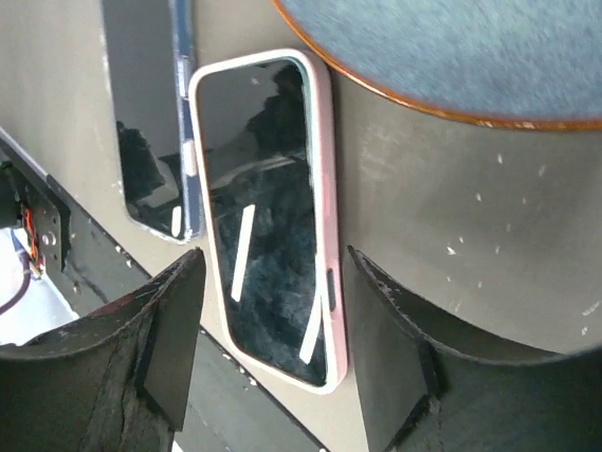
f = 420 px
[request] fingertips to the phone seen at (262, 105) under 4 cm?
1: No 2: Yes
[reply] 1
